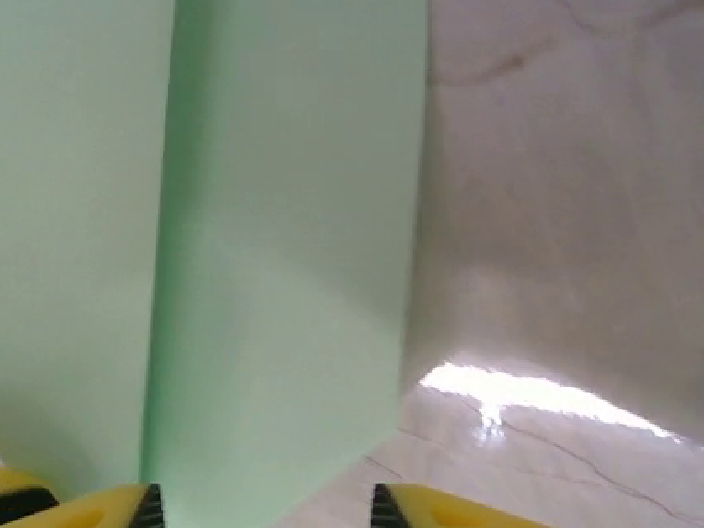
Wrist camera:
The gripper tips — how far from the mint-green paper at (294, 118)? Answer in a sentence.
I estimate 0.069m.
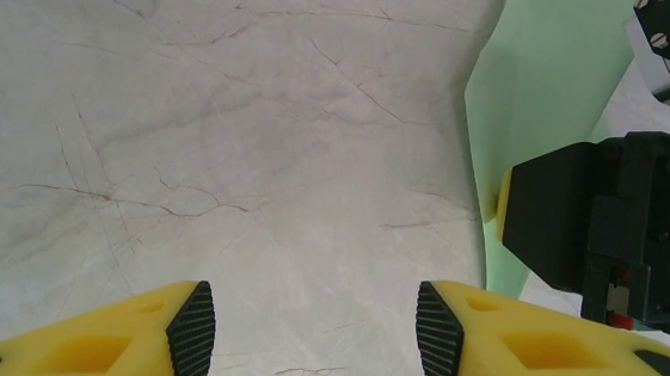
The gripper tips — how far from the thin pale mint-green paper at (552, 63)? Answer in a sentence.
I estimate 0.247m.
